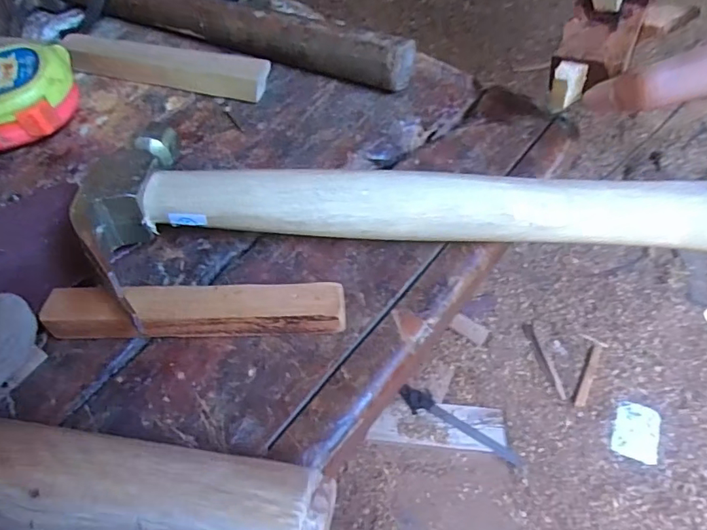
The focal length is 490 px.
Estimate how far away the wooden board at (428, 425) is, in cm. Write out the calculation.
Endpoints: (370, 427), (507, 440)
Actual size ~ 28.9 cm
Apparent size = sqrt((507 - 370)**2 + (440 - 427)**2) = 138 px
Distance = focal length * actual size / apparent size = 490 * 28.9 / 138 = 102.6 cm
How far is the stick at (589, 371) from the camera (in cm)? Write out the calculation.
Endpoints: (598, 344), (577, 407)
Actual size ~ 14.6 cm
Apparent size = sqrt((598 - 577)**2 + (407 - 344)**2) = 66 px
Distance = focal length * actual size / apparent size = 490 * 14.6 / 66 = 108.4 cm
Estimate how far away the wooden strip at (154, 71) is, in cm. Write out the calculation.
Endpoints: (62, 45), (267, 79)
Actual size ~ 13.7 cm
Apparent size = sqrt((267 - 62)**2 + (79 - 45)**2) = 208 px
Distance = focal length * actual size / apparent size = 490 * 13.7 / 208 = 32.3 cm
